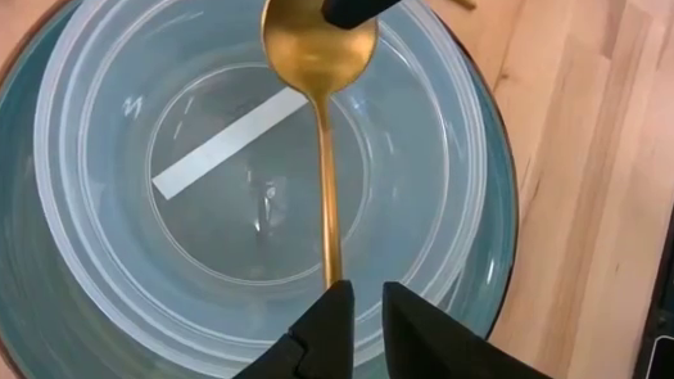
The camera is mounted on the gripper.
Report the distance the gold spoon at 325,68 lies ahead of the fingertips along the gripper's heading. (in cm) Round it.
about 5 cm
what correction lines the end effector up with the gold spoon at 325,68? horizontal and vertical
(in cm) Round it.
left 1 cm; up 6 cm
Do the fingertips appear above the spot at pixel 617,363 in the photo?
yes
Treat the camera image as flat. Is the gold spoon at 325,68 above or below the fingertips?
above
